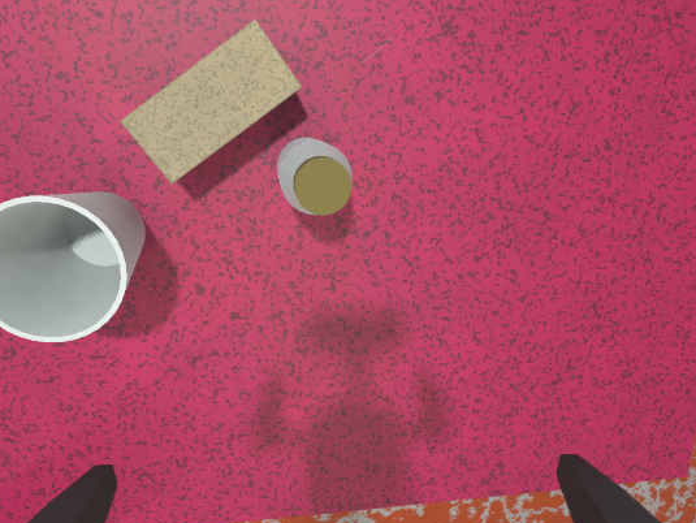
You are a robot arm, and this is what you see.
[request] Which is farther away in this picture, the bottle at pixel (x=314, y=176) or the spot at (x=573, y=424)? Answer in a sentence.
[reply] The spot at (x=573, y=424) is the farther one.
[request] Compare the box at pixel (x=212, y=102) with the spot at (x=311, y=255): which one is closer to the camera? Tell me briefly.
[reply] Should be the box at pixel (x=212, y=102).
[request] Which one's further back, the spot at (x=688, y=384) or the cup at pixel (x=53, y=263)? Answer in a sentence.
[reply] That's the spot at (x=688, y=384).
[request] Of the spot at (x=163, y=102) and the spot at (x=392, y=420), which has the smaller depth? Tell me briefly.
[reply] The spot at (x=163, y=102).
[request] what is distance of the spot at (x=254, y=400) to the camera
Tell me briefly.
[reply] About 43 centimeters from the camera.
